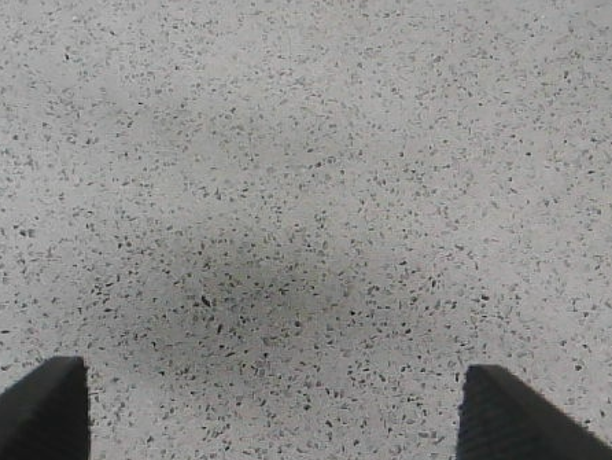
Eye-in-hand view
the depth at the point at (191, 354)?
Around 273 mm.

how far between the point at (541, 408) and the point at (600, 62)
Around 288 mm.

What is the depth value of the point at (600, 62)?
Around 342 mm.

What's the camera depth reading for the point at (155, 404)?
Around 265 mm.

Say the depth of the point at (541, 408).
Around 98 mm.

